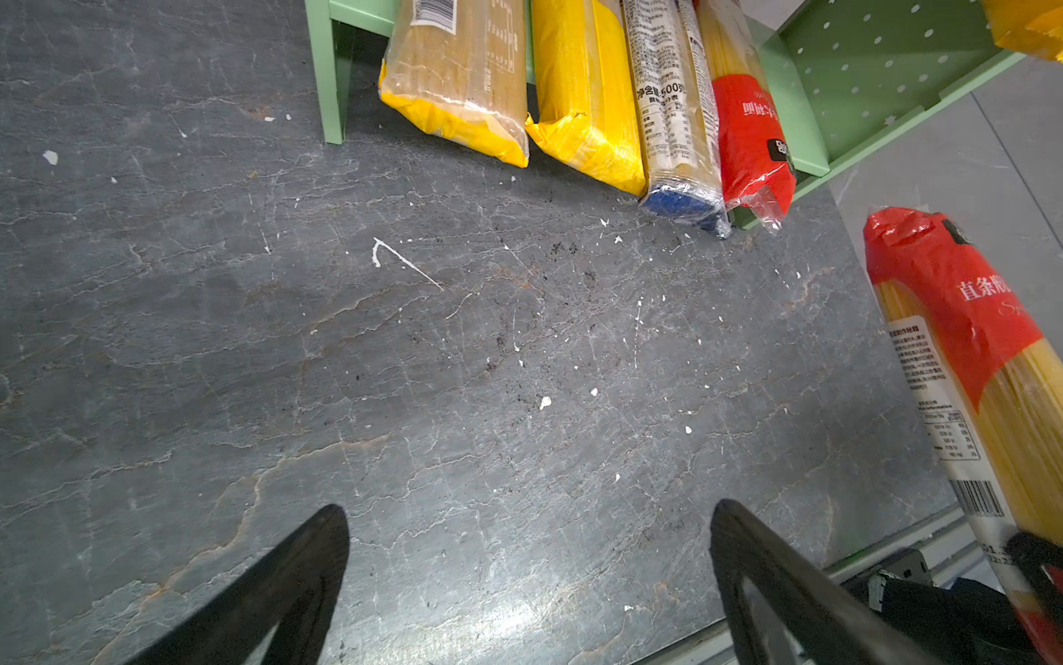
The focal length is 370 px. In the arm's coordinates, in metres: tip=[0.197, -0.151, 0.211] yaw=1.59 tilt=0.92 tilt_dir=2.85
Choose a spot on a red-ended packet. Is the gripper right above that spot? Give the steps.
Red-ended packet: at (758, 172)
Spot straight below the gripper: (421, 499)
Offset right in the picture ≈ 0.206 m
Offset up in the picture ≈ 0.211 m
Picture right, in the arm's axes = (cos(yaw), sin(yaw)) = (cos(1.59), sin(1.59)) = (-0.019, 1.000)
Picture up, in the arm's axes = (-sin(yaw), cos(yaw)) = (-1.000, -0.019)
Move = offset right · picture right + offset up · picture up = 0.206 · (-0.019, 1.000) + 0.211 · (-1.000, -0.019) = (-0.215, 0.202) m
New position = tip + move = (0.197, -0.151) + (-0.215, 0.202) = (-0.018, 0.051) m
Length of the move = √((-0.215)² + 0.202²) = 0.295 m
Lined up (within 0.02 m)? 0.295 ≥ 0.02, so no
